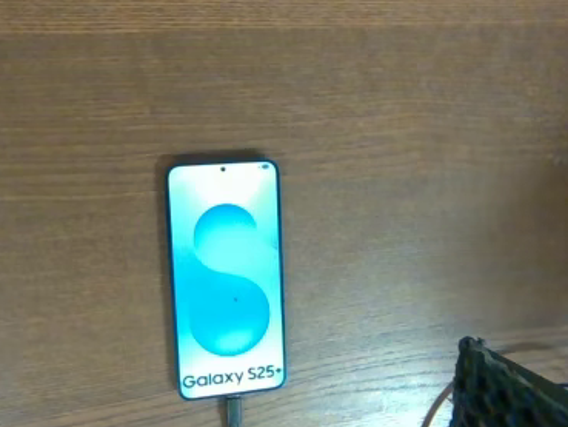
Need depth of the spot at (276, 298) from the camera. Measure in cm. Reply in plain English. Seen from the camera, the spot at (276, 298) lies at a depth of 34.2 cm.
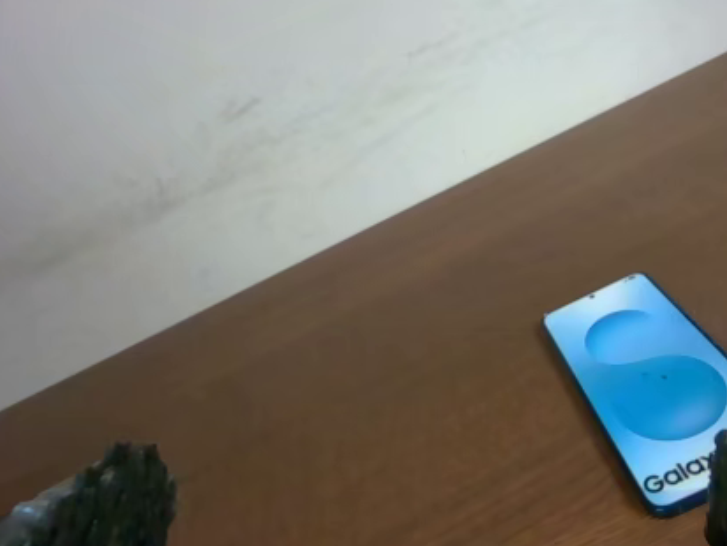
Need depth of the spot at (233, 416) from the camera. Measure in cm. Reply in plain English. Seen from the camera, the spot at (233, 416) lies at a depth of 46.8 cm.
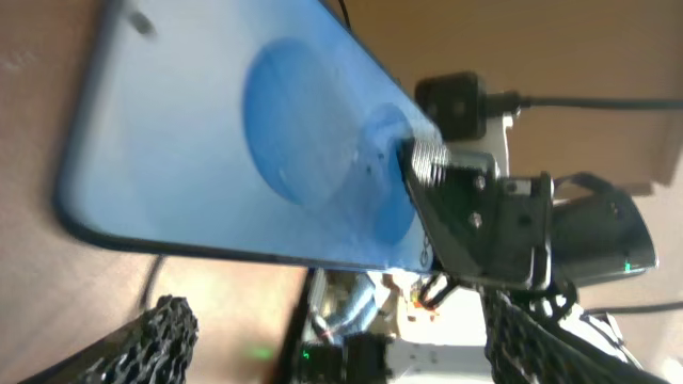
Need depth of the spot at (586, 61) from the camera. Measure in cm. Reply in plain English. Seen from the camera, the spot at (586, 61) lies at a depth of 70.1 cm.
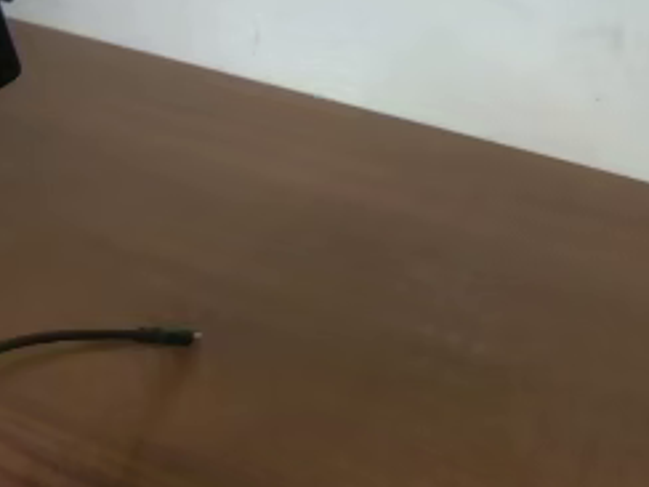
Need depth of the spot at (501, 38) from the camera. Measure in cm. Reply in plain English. Seen from the camera, the spot at (501, 38) lies at a depth of 59.5 cm.
